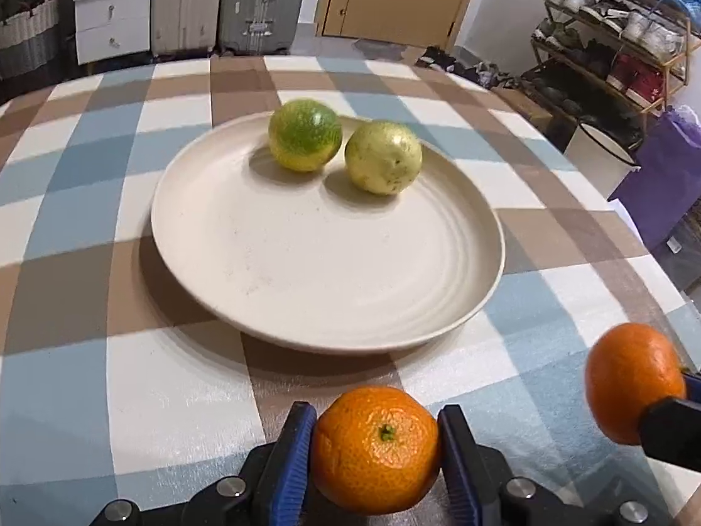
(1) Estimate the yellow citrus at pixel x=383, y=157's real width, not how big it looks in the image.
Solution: 5.3 centimeters
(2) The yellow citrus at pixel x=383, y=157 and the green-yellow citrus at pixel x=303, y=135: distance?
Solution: 5.5 centimeters
